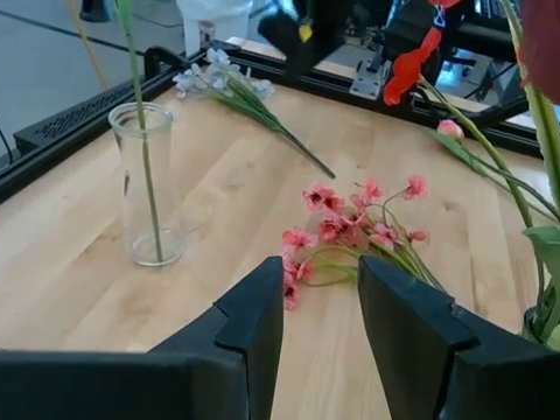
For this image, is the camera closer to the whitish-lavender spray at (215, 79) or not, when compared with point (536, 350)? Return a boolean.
False
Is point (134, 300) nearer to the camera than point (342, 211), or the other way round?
Point (134, 300), by the look of it.
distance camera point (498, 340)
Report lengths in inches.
Its depth is about 2.4 in.
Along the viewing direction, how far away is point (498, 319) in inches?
Somewhere near 14.5 in.
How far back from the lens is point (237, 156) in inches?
Its depth is about 20.4 in.
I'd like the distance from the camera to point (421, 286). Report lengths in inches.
Roughly 3.3 in.
